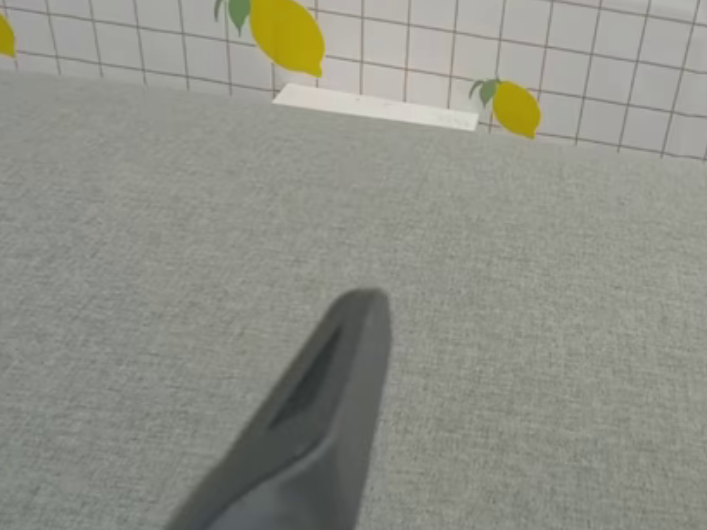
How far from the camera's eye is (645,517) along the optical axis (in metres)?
0.208

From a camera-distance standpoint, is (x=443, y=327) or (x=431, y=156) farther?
(x=431, y=156)

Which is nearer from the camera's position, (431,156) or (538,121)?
(431,156)

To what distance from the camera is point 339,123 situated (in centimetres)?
42.0

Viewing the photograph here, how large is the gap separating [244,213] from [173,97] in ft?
0.441

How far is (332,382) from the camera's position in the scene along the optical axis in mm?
90

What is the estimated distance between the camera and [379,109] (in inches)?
35.83

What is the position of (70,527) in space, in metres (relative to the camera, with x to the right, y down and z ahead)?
(-0.066, 0.062, 0.214)

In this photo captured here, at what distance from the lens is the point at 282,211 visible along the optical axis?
0.331 metres

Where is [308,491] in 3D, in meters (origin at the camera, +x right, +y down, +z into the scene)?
(-0.004, 0.021, 0.081)

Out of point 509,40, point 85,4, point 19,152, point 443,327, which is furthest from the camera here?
point 85,4

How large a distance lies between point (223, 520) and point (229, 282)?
21.8 cm

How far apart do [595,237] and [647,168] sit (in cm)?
8.2

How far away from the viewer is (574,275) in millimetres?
296

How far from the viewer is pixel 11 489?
0.224m

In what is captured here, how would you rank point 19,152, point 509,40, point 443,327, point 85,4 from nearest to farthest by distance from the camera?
1. point 443,327
2. point 19,152
3. point 509,40
4. point 85,4

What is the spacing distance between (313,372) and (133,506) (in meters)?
0.142

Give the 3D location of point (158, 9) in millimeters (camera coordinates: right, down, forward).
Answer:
(-200, -271, 931)

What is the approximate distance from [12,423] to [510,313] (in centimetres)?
14.7

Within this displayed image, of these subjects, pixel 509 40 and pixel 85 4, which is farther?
pixel 85 4

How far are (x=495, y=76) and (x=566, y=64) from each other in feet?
0.250

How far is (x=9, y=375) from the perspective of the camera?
0.842 ft

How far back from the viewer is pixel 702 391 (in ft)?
0.804
